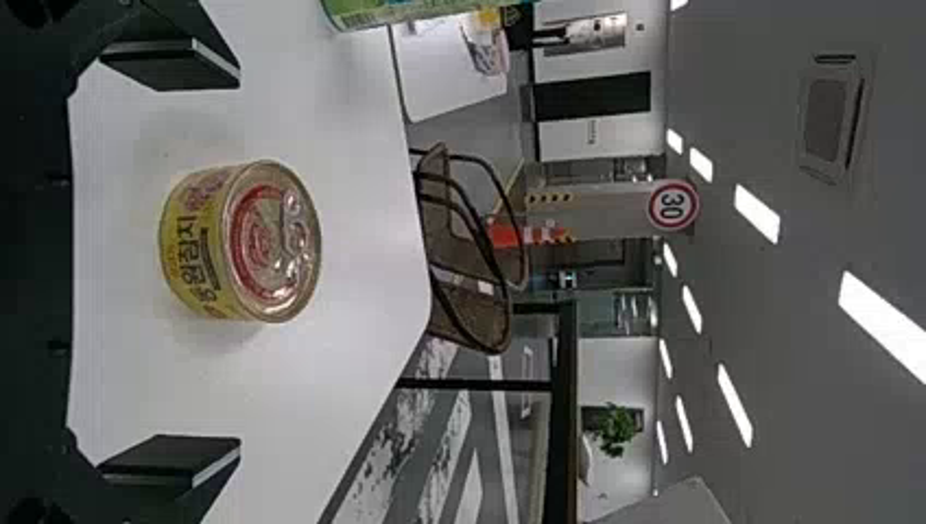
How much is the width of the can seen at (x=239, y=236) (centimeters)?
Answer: Just about 7.6 cm.
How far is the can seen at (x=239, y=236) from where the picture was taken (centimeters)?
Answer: The can seen at (x=239, y=236) sits about 20.0 cm away.
